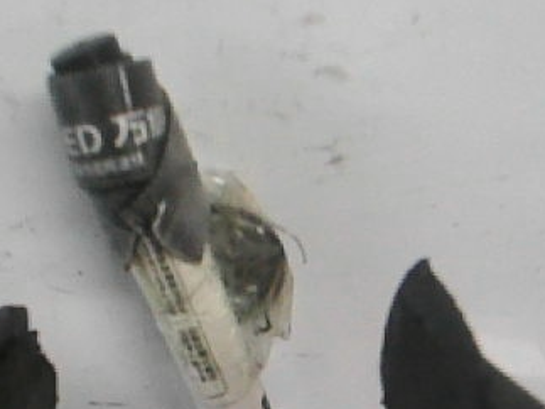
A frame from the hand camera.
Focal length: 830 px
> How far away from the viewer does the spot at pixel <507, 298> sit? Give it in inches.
Estimated at 7.3 inches.
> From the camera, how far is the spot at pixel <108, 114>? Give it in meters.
0.134 meters or so.
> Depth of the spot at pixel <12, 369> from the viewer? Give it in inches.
About 4.2 inches from the camera.
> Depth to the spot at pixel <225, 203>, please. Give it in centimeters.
Somewhere near 16.6 centimeters.
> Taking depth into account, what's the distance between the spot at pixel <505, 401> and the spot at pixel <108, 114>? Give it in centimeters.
7.6 centimeters
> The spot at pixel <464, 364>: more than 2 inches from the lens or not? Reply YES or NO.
YES
